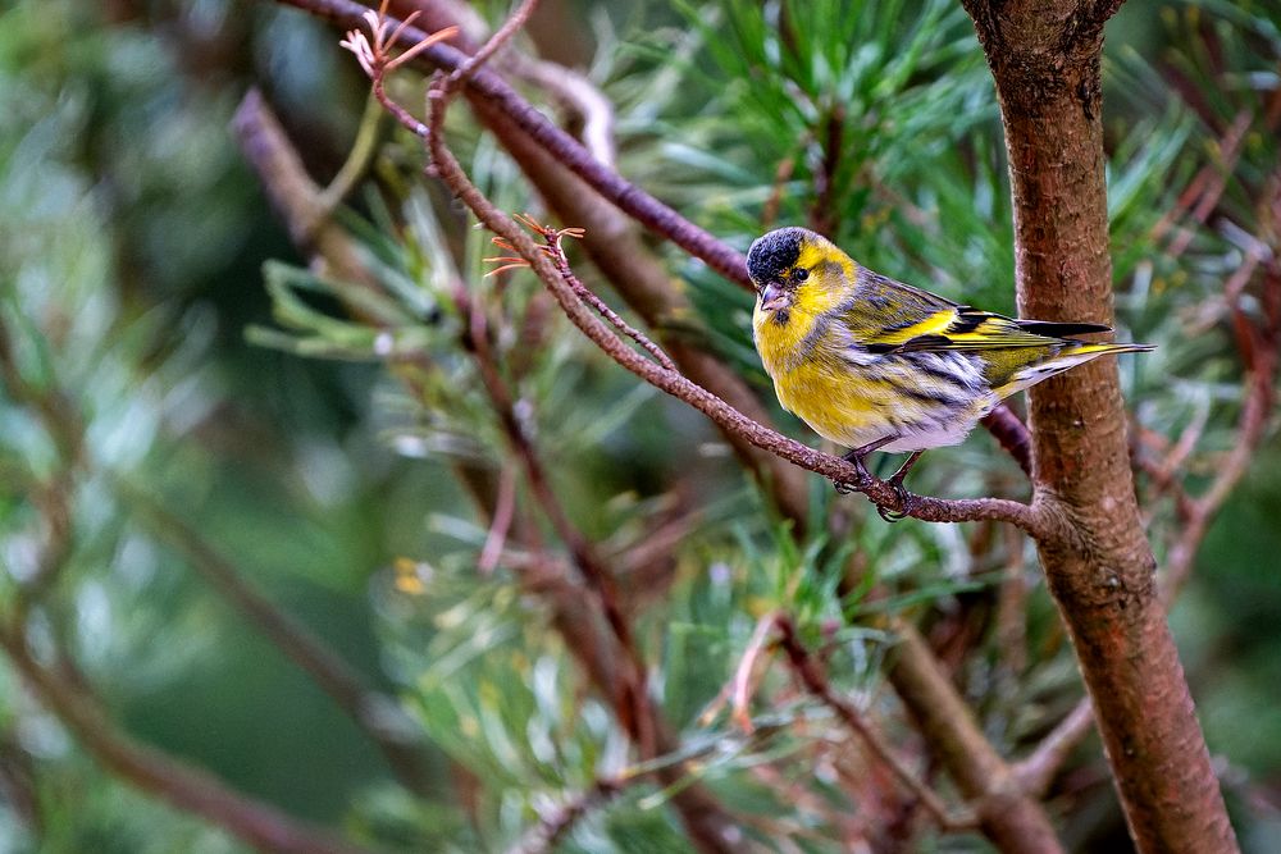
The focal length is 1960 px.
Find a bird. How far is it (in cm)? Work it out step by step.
Pixel: (893, 350)
Opposite edges: (755, 319), (1147, 350)
Size in pixels = √((1147 - 755)² + (350 - 319)²) = 393 px
Real size ≈ 11.7 cm
Depth = focal length · real size / size in pixels = 1960 · 11.7 / 393 = 58.4 cm
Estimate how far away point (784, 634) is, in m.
0.557
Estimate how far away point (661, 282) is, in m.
0.598
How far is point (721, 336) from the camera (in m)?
0.605
